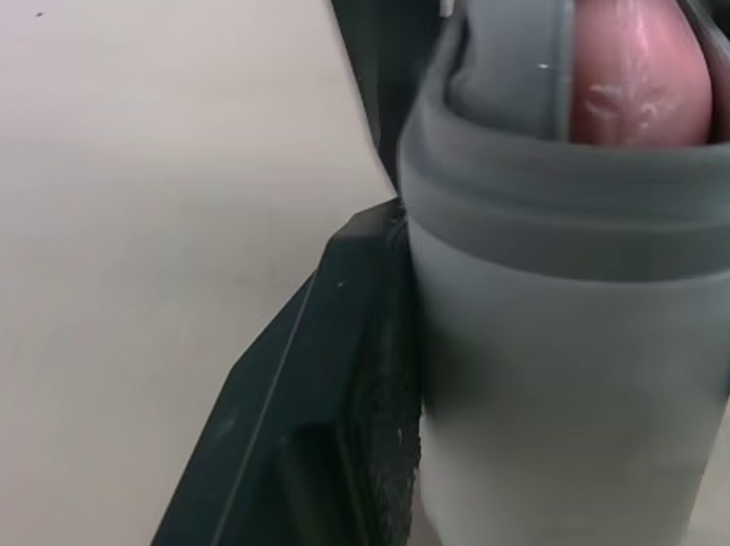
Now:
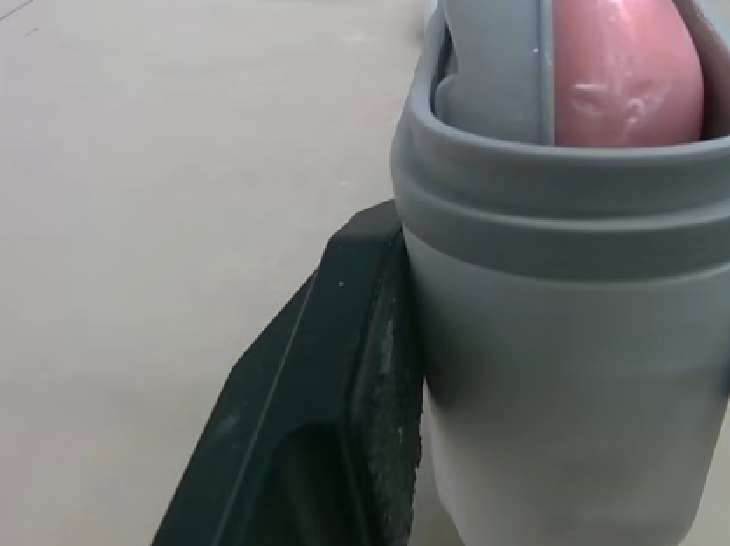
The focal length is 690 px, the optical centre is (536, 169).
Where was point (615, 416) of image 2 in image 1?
moved
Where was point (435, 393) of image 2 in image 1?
on the gripper
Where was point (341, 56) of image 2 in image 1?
hidden
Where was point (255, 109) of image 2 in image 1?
[292, 155]
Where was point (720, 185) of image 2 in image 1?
on the gripper
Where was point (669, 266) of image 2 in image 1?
on the gripper
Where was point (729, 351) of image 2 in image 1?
on the gripper
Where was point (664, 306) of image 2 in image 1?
on the gripper
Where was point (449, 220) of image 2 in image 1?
on the gripper
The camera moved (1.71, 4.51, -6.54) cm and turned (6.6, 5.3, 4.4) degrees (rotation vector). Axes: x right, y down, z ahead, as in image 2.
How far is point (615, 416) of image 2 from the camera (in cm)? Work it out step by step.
In image 1: it moved, so can't triangulate
Estimated depth ≈ 7.5 cm
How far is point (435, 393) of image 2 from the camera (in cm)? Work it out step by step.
In image 1: it moves with the camera, so can't triangulate
Estimated depth ≈ 8.4 cm
